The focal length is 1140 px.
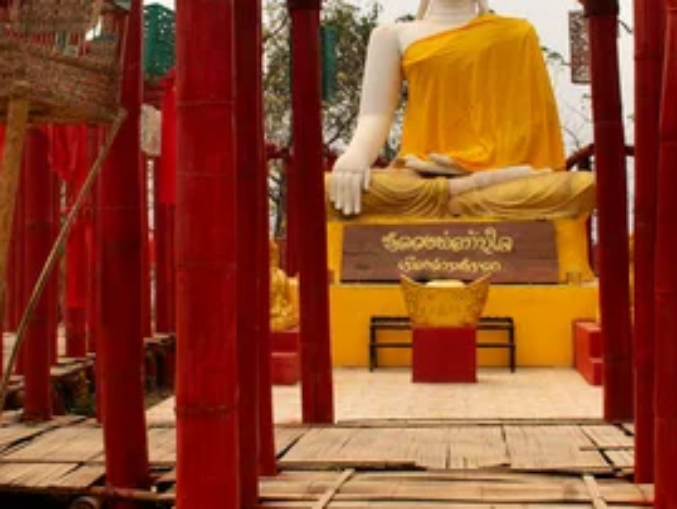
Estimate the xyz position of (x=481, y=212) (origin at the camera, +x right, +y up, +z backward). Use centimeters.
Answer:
(169, 49, -1334)

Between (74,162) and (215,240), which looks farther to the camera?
(74,162)

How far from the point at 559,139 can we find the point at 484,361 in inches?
168

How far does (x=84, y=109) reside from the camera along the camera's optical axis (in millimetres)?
4821

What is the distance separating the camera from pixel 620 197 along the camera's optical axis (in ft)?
26.7

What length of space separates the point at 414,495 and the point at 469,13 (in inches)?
409

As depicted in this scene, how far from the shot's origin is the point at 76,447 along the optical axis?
7750 mm

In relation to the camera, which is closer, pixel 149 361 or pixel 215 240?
pixel 215 240

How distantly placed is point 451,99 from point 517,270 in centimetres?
337

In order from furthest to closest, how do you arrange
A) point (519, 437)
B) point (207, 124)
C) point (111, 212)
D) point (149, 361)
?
point (149, 361)
point (519, 437)
point (111, 212)
point (207, 124)

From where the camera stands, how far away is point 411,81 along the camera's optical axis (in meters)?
15.1

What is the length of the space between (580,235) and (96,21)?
893 cm

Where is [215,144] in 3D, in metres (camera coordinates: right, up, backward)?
(-0.54, 0.48, -5.03)

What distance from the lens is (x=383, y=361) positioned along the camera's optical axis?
39.1 feet

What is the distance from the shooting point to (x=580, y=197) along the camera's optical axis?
12.9 metres

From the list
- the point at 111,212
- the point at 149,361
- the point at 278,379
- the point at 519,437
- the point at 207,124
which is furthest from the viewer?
the point at 149,361

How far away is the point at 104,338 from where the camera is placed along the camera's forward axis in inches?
258

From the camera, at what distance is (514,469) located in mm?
6548

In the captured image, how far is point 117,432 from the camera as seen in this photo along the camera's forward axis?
6587mm

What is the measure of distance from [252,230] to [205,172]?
1243 millimetres

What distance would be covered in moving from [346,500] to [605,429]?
8.63ft

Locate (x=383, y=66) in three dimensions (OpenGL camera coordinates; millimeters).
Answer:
(603, 2500, -15052)

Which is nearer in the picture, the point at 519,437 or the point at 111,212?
the point at 111,212
